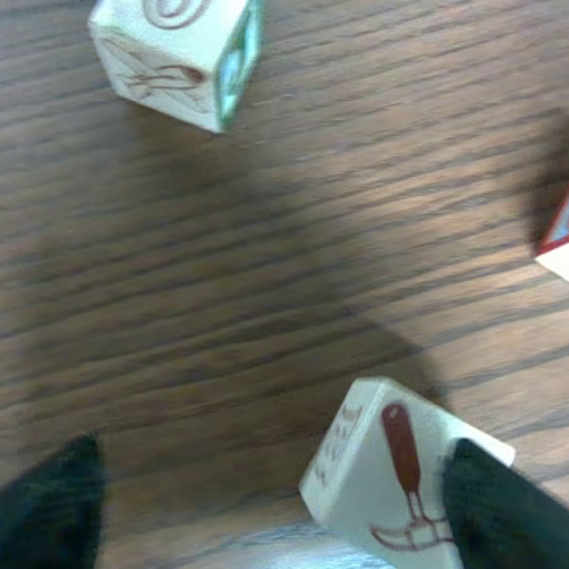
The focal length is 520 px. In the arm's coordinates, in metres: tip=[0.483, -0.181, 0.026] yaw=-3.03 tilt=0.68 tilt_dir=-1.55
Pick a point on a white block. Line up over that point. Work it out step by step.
White block: pixel (370, 490)
Where the gripper would land: (260, 451)
Error right in the picture ≈ 0.020 m
Error up in the picture ≈ -0.004 m
Picture right, in the arm's axes = (cos(yaw), sin(yaw)) = (cos(-3.03), sin(-3.03)) = (-0.994, -0.111)
Picture up, in the arm's axes = (-sin(yaw), cos(yaw)) = (0.111, -0.994)
Move = error right · picture right + error up · picture up = 0.020 · (-0.994, -0.111) + (-0.004) · (0.111, -0.994) = (-0.020, 0.002) m
Goal = tip + move = (0.483, -0.181) + (-0.020, 0.002) = (0.463, -0.179) m
Length of the move = √((-0.020)² + 0.002²) = 0.02010 m
Lined up before the move (within 0.02 m)? 0.02010 ≥ 0.02, so no
